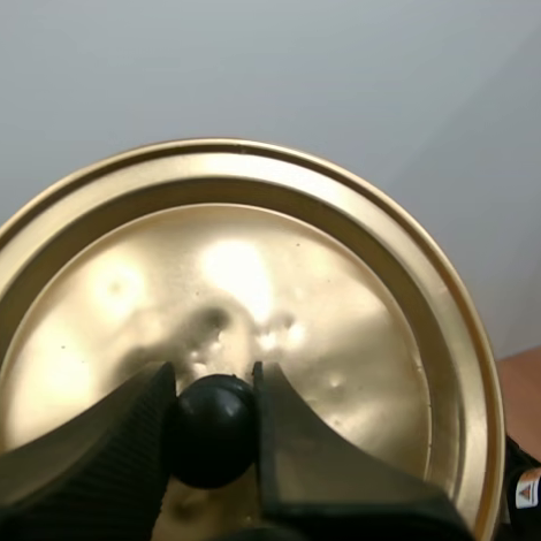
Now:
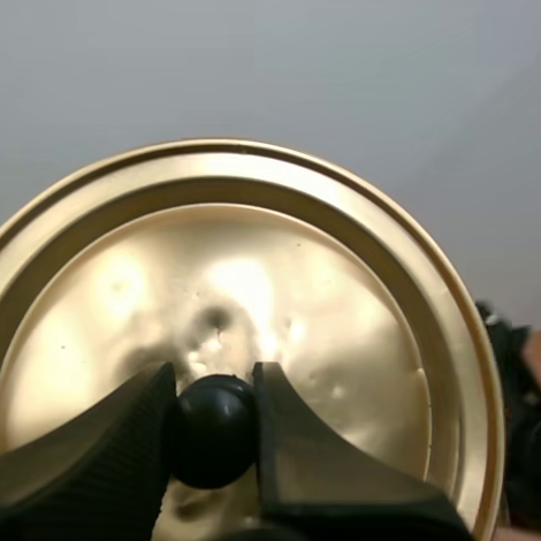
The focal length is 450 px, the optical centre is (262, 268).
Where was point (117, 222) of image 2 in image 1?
moved
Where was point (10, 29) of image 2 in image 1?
out of view
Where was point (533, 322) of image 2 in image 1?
hidden
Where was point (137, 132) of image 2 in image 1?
hidden
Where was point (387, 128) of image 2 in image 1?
hidden
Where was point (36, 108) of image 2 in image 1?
[6, 217]
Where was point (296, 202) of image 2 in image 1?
moved
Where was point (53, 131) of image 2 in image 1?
hidden
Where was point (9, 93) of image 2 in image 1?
out of view
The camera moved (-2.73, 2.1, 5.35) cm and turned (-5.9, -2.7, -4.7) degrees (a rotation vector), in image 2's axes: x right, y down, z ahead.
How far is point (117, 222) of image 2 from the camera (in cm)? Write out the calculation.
Same point in image 1: it moved, so can't triangulate
Depth: about 15.2 cm
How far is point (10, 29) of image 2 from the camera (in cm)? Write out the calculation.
Same point in image 1: out of view, so can't triangulate
Depth: about 32.6 cm
